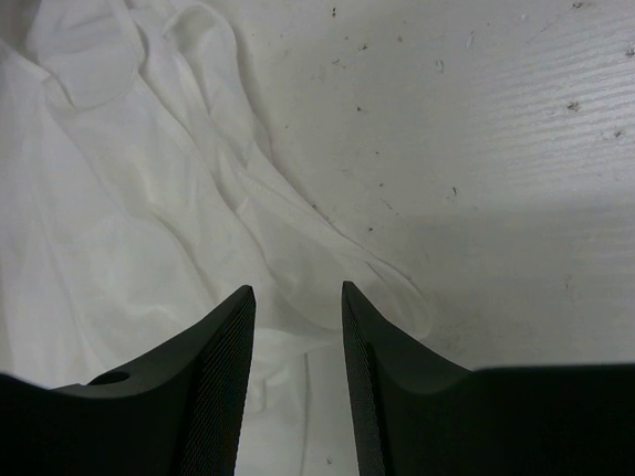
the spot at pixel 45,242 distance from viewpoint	0.297 m.
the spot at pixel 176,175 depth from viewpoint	0.224 m.
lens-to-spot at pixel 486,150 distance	0.148 m.
